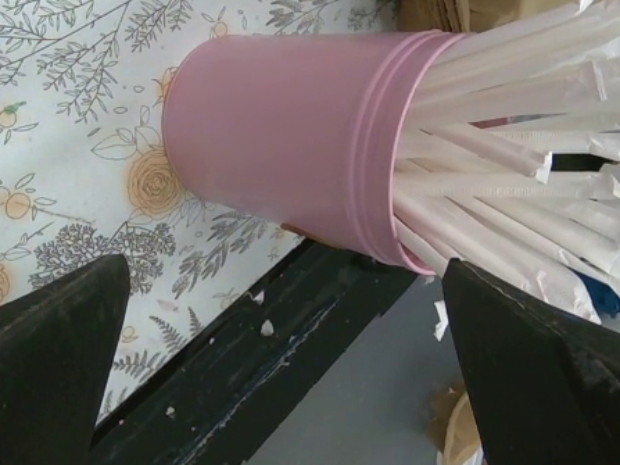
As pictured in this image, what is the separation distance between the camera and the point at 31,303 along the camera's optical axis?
10.3 cm

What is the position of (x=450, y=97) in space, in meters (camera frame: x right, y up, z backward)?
(0.059, 0.057, -0.228)

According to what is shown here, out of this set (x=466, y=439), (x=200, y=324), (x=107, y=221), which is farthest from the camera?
(x=466, y=439)

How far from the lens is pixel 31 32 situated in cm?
24.2

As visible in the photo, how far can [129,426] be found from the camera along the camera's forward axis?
1.127 ft

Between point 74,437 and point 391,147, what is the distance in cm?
14.3

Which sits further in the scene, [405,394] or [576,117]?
[405,394]

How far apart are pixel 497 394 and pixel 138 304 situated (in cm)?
25.0

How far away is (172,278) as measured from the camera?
0.335m

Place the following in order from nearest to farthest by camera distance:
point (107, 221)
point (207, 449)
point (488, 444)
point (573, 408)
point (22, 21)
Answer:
point (573, 408), point (488, 444), point (22, 21), point (107, 221), point (207, 449)

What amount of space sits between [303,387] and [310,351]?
0.032m

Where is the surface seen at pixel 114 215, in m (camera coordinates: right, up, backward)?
(-0.108, 0.009, -0.296)

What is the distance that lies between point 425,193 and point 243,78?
10.5 centimetres

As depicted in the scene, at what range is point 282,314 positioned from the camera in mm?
424

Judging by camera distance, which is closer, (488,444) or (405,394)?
(488,444)

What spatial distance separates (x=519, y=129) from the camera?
0.754 ft

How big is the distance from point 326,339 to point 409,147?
255 mm

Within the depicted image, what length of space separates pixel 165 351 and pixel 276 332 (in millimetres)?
103

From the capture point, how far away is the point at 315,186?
0.234 m

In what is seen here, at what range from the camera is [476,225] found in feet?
0.837

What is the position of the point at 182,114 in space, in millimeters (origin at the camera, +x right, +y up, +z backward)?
(-70, 64, -292)

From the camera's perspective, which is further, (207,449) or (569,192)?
(207,449)

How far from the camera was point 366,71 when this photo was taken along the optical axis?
0.221 meters
